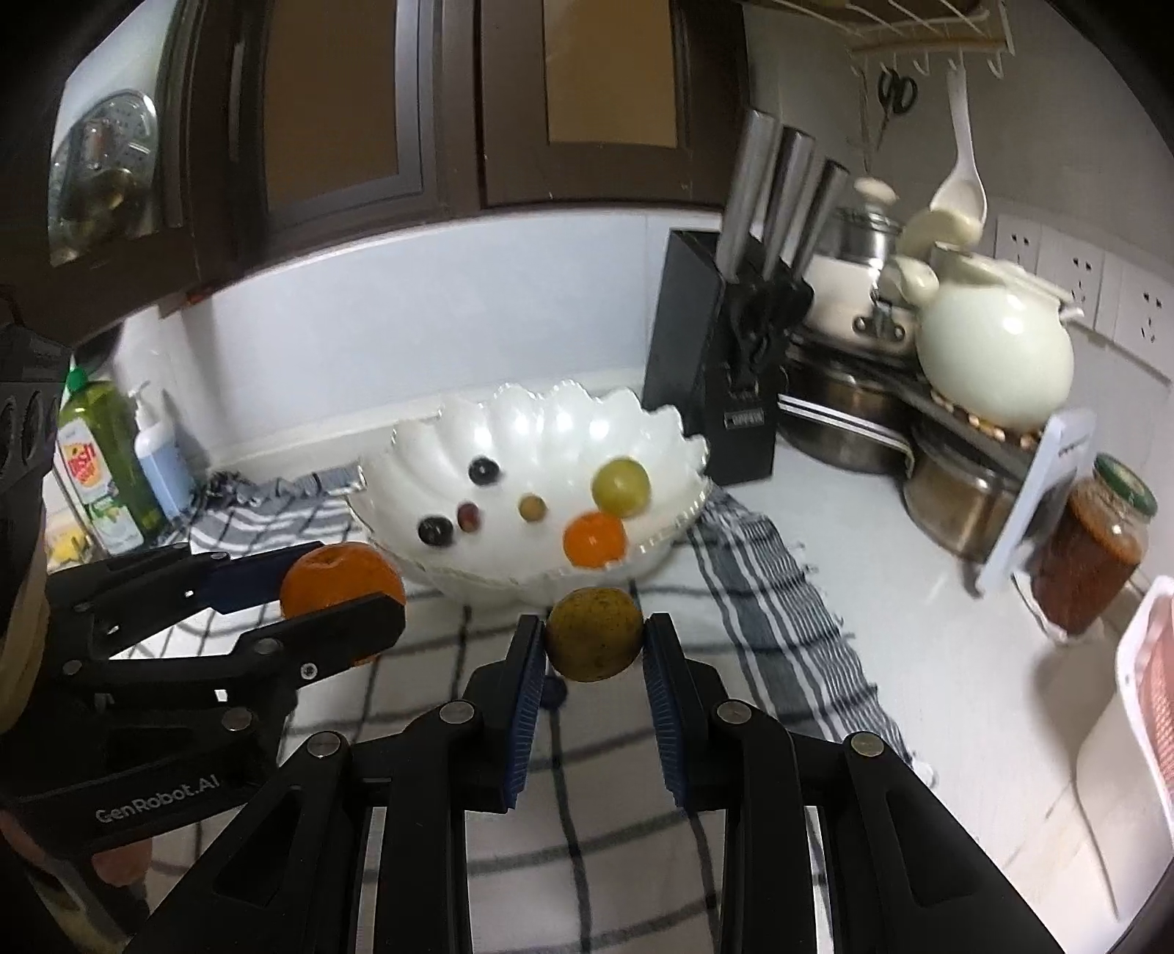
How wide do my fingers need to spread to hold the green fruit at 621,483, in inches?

Maybe 2 inches.

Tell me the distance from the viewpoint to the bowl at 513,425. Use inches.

Roughly 18 inches.

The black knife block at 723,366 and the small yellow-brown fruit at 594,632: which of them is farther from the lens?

The black knife block, by depth.

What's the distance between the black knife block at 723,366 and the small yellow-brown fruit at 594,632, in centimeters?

Roughly 31 centimeters in a straight line.

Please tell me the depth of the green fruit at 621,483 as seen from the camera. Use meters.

The camera is 0.35 meters from the green fruit at 621,483.

